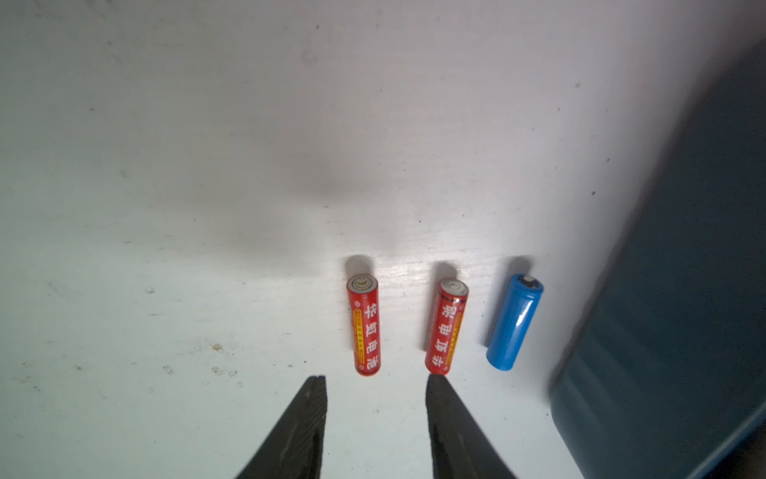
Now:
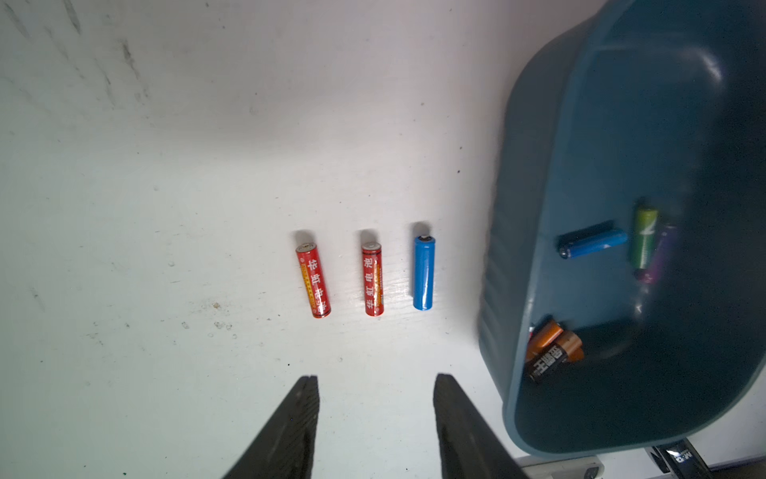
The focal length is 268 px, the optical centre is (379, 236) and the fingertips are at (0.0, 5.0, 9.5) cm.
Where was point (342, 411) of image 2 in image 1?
[367, 463]
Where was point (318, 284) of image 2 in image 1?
[373, 330]
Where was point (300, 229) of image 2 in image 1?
[354, 254]
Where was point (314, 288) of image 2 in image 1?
[367, 334]
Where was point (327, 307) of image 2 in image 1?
[379, 361]
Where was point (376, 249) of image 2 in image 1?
[461, 292]
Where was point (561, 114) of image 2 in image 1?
out of view
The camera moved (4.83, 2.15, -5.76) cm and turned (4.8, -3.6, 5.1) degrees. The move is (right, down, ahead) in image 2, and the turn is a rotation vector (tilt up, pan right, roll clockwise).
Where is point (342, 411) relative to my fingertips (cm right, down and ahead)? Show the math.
Same point in image 1: (367, 463)
Lens distortion: small
Without the rotation = (367, 463) rotated by (-4.8, 3.6, -5.1) degrees = (406, 504)
Disparity in y = 504 - 411 = 93 px
Pixels from centre = 504 - 236 = 268 px
Depth = (focal length * move down - pixels from centre * move ahead) / disparity = (268 * 2.15 - 268 * (-5.76)) / 93 = (576.2 - (-1543.68)) / 93 = 2119.88 / 93 = 22.8 cm
Right of the camera ~ -3.2 cm
Down from the camera ~ 14.0 cm
From the fingertips = (right, down, depth) - fingertips = (-3.2, 14.0, 22.8) - (0.0, 5.0, 9.5) = (-3.2, 9.0, 13.3) cm
Between the fingers? no
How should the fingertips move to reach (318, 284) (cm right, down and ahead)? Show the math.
Same point in image 1: (373, 330)
Lens distortion: small
Without the rotation = (373, 330) rotated by (-4.8, 3.6, -5.1) degrees = (400, 356)
Disparity in x = 400 - 318 = 82 px
Pixels from centre = 400 - 379 = 21 px
Depth = (focal length * move right - pixels from centre * move ahead) / disparity = (268 * 4.83 - 21 * (-5.76)) / 82 = (1294.44 - (-120.96)) / 82 = 1415.4 / 82 = 17.3 cm
Right of the camera ~ -4.0 cm
Down from the camera ~ 2.9 cm
From the fingertips = (right, down, depth) - fingertips = (-4.0, 2.9, 17.3) - (0.0, 5.0, 9.5) = (-4.0, -2.1, 7.8) cm
Between the fingers? no
